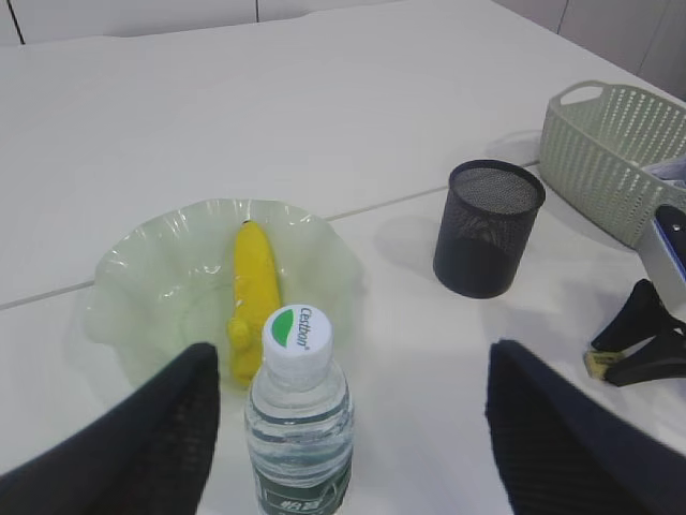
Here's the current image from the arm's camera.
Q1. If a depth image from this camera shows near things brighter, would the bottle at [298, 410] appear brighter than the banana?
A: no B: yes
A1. B

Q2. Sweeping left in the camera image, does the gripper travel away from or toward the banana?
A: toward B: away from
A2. A

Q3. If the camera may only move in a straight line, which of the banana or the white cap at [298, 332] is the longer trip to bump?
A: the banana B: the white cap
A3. A

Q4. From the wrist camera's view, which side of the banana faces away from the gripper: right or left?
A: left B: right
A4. A

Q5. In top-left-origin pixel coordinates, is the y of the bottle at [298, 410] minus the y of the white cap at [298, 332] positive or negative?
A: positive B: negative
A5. A

